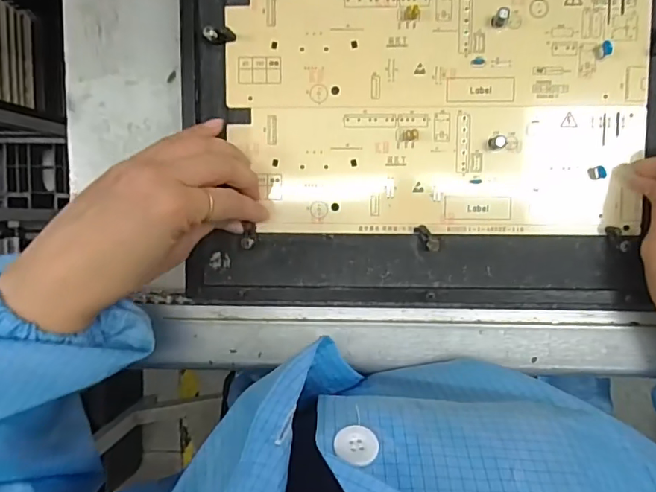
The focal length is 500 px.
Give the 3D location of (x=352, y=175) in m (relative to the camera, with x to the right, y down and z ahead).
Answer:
(0.018, -0.051, 0.358)

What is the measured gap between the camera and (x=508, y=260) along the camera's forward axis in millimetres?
349

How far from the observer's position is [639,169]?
0.318m

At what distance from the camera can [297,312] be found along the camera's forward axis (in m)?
0.366

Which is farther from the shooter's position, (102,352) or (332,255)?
(332,255)

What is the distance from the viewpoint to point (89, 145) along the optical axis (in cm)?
48.6

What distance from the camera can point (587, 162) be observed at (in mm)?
336

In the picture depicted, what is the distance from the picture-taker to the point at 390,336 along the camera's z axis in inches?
13.99

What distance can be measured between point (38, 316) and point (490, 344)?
0.281 meters

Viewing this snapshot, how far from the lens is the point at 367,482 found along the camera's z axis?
0.654ft

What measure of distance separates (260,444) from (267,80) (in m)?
0.244

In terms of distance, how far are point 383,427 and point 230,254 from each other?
0.617 feet

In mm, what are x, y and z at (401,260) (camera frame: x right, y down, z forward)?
(53, 11, 357)

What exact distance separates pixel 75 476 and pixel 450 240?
284 mm

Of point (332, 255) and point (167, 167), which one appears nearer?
point (167, 167)

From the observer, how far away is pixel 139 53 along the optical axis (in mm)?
476

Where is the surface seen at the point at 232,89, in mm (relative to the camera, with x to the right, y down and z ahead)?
(-66, -111, 362)

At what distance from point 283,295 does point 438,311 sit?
0.112m

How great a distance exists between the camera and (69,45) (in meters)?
0.480

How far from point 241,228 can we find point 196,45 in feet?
0.434
